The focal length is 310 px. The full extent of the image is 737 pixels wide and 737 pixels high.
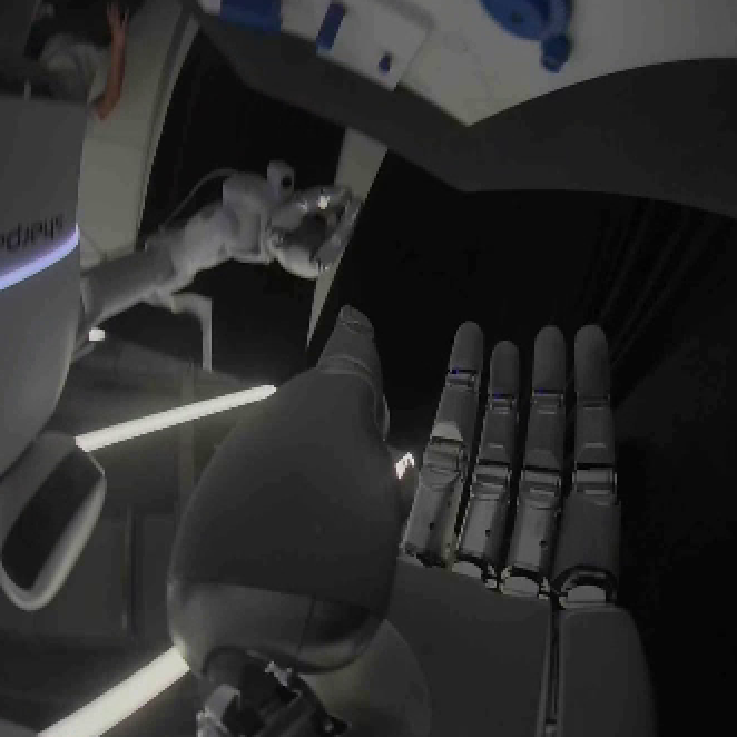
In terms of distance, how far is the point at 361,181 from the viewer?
1.38 meters

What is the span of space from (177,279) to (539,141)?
33.34 inches

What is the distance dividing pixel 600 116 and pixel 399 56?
197 mm

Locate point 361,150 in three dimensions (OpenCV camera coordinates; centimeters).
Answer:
(-4.4, -85.6, 136.5)

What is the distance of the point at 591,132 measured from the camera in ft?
0.70

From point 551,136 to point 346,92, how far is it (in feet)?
1.08

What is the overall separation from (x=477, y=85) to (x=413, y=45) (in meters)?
0.08

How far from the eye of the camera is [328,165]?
138.5 cm

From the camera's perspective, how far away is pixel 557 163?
30.9 centimetres

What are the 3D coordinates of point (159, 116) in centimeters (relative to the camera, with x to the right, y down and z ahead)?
(-97.7, -93.2, 105.7)

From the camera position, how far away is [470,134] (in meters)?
0.38

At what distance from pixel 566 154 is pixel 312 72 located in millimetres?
375

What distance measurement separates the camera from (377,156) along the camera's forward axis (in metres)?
1.38

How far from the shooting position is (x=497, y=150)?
14.99 inches

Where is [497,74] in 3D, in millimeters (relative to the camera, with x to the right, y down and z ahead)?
(115, -223, 221)

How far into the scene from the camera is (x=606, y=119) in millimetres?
182

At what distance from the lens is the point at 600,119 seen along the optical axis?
0.618 feet
